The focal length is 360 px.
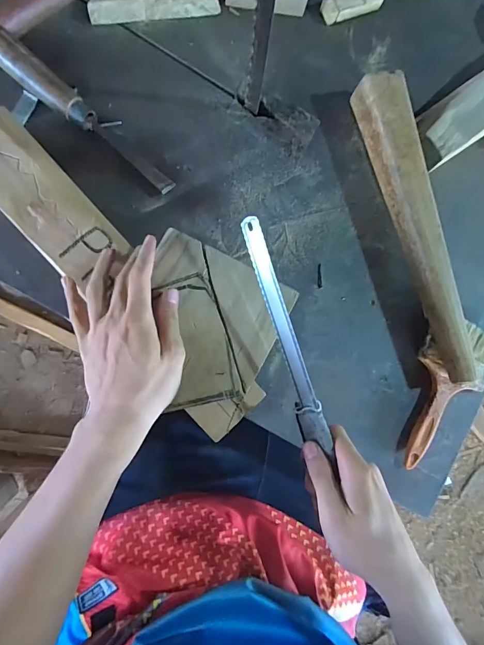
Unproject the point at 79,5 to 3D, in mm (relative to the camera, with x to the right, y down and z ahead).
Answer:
(-183, -356, 421)

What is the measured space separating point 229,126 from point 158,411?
0.335 m

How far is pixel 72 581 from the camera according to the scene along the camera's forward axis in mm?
279

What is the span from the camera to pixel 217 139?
428mm

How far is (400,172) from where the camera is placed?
41.4 centimetres

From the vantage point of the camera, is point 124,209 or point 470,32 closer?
point 124,209

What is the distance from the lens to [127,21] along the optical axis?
0.426 meters

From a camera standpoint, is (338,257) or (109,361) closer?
(109,361)

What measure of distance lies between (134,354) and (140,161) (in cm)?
23.5

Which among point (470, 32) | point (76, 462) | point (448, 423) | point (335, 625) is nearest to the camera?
point (76, 462)

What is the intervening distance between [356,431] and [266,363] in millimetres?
134

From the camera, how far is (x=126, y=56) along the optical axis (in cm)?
42.7

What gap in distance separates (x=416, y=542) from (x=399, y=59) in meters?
1.341

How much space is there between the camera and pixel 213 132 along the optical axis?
0.428 m

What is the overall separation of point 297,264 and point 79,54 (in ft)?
1.108

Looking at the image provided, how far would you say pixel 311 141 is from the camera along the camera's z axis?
44.8cm

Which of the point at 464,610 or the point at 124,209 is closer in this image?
the point at 124,209

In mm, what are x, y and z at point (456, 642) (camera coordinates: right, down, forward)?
(168, 251, 273)

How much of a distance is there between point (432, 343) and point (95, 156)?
1.430 ft

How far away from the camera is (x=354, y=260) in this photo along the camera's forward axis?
43.5 centimetres

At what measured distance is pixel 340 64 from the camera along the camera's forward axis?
17.95 inches

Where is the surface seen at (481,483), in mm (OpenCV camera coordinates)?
(840, 567, 1248)

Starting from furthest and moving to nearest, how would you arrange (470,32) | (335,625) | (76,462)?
(470,32)
(335,625)
(76,462)
